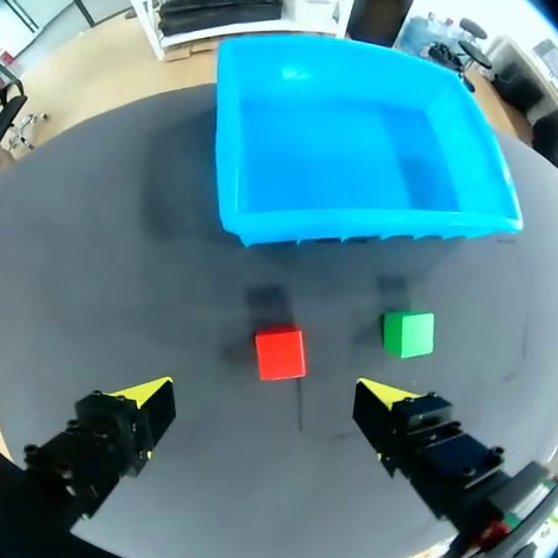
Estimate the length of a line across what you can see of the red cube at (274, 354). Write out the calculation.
True span ≈ 3.1 cm
Endpoints: (255, 356), (305, 351)
Span in the image = √((305 - 255)² + (356 - 351)²) = 50 px
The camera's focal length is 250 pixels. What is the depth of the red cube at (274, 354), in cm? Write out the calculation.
Depth = focal length × true span / span in the image = 250 × 3.1 / 50 = 15.5 cm
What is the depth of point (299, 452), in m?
0.176
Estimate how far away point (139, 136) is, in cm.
19.0
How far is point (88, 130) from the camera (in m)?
0.193
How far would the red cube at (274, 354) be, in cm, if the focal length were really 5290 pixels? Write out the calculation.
Depth = focal length × true span / span in the image = 5290 × 3.1 / 50 = 328.0 cm
